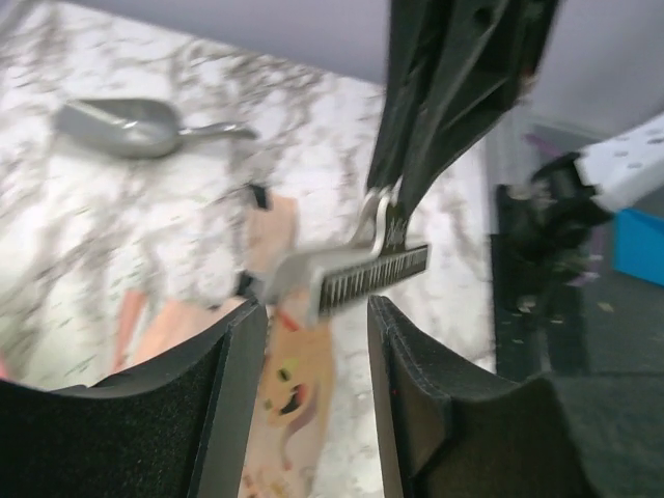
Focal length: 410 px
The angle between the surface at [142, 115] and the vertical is 62 degrees.
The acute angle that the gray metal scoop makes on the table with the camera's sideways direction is 3 degrees.
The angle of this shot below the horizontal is 60 degrees.
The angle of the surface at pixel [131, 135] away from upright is 83 degrees.
